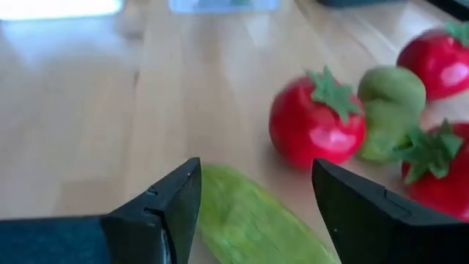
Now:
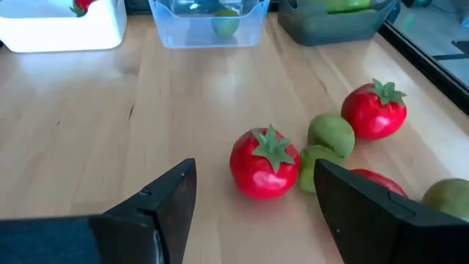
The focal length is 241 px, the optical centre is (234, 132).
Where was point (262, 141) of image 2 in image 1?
[318, 85]
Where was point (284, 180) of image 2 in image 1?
[353, 138]
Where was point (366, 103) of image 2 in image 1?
[438, 48]
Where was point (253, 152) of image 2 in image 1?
[310, 98]
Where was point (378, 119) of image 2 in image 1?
[456, 66]
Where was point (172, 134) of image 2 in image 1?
[188, 100]
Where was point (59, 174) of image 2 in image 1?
[47, 148]
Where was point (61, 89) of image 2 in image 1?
[53, 56]
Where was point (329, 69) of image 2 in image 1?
[365, 29]
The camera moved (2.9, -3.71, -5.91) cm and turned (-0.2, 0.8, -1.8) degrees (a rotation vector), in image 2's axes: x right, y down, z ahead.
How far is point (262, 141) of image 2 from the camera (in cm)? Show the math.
In image 1: (318, 85)
Lens distortion: small
Corrected for the turn = (318, 85) rotated by (0.2, -0.8, 1.8) degrees = (316, 87)
Shift in x = 316 - 262 = 54 px
Pixels from centre = 316 - 234 = 82 px
Depth = (focal length * move right - pixels from centre * move ahead) / shift = (241 * 2.9 - 82 * (-5.91)) / 54 = (698.9 - (-484.62)) / 54 = 1183.52 / 54 = 21.9 cm
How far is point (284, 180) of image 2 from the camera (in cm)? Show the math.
In image 1: (353, 138)
Lens distortion: small
Corrected for the turn = (353, 138) rotated by (0.2, -0.8, 1.8) degrees = (349, 141)
Shift in x = 349 - 284 = 65 px
Pixels from centre = 349 - 234 = 115 px
Depth = (focal length * move right - pixels from centre * move ahead) / shift = (241 * 2.9 - 115 * (-5.91)) / 65 = (698.9 - (-679.65)) / 65 = 1378.55 / 65 = 21.2 cm
